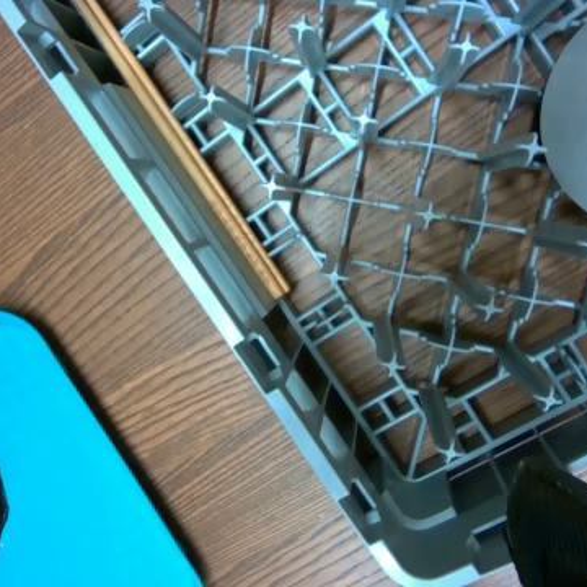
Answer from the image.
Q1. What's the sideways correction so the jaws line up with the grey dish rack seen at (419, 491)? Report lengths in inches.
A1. 4.1 right

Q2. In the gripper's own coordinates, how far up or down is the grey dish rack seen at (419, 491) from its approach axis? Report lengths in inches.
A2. 7.2 down

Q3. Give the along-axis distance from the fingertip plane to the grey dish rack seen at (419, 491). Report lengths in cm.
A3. 17.9

